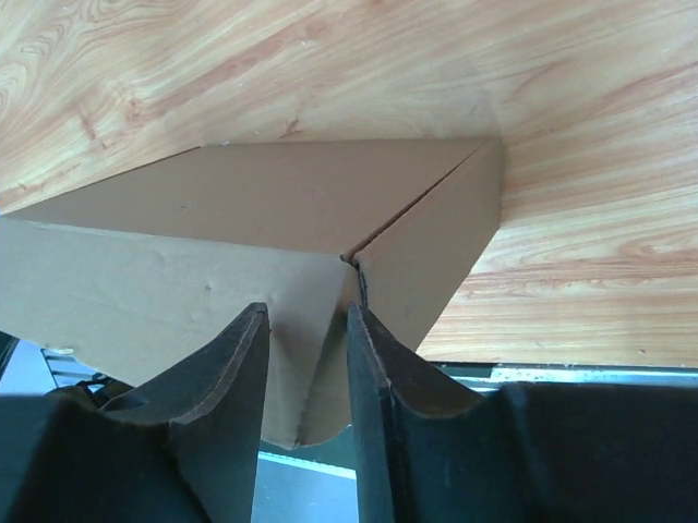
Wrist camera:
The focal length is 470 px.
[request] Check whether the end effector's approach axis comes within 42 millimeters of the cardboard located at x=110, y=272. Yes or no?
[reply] No
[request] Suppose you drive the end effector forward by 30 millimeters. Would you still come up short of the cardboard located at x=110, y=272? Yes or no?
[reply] Yes
